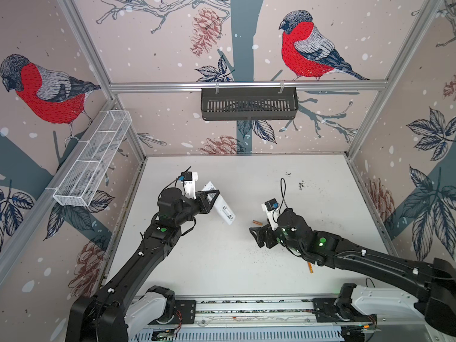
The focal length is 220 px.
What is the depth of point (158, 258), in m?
0.554
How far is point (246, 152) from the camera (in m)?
1.291
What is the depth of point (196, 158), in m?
1.267
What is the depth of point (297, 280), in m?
0.822
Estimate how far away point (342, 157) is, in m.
1.244
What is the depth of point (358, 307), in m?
0.613
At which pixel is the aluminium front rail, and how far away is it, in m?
(228, 312), 0.762 m
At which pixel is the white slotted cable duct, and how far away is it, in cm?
(337, 335), 70.4 cm
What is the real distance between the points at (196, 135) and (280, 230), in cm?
75.1
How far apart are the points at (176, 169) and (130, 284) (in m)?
0.805
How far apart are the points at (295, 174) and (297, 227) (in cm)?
62.5
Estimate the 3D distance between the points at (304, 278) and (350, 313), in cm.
20.3
